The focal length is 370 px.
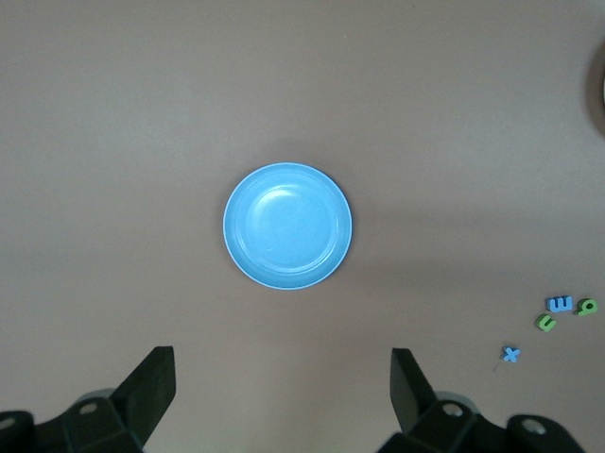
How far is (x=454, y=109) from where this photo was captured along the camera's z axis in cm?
56.2

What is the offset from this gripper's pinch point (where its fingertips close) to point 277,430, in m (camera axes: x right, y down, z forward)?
(-0.040, 0.298, 0.489)

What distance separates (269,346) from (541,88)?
0.598 m

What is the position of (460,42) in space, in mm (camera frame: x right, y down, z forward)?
(234, -283, 546)

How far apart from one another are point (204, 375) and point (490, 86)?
66.4cm

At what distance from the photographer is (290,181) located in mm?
574

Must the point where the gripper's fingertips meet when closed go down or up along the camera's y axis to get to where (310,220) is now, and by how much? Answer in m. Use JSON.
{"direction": "up", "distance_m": 0.078}

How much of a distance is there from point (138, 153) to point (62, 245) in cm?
20.2

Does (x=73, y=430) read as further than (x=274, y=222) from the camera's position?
No

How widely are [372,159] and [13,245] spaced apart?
0.602 meters

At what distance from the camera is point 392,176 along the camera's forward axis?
579 millimetres

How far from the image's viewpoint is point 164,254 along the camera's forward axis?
1.967 ft

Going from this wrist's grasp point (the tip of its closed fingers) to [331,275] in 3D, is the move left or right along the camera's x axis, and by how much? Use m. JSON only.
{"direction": "right", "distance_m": 0.053}

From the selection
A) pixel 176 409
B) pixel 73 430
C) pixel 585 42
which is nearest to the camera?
pixel 73 430

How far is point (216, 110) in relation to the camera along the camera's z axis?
1.847ft

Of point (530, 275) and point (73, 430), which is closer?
point (73, 430)

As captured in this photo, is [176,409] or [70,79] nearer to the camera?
[70,79]

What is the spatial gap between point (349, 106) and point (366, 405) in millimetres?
509

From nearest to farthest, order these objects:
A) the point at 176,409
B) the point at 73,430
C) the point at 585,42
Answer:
the point at 73,430 < the point at 585,42 < the point at 176,409

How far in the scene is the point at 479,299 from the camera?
0.612m

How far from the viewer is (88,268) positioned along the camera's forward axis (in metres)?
0.604

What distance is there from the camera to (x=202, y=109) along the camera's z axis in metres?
0.563

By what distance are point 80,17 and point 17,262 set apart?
1.322ft

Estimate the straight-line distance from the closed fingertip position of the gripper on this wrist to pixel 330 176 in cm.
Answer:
44.4

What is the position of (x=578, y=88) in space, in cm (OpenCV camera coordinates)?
(41.8, -21.8, 55.7)

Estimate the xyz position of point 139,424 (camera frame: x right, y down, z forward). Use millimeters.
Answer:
(-56, 65, 122)

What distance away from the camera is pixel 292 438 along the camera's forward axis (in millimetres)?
655
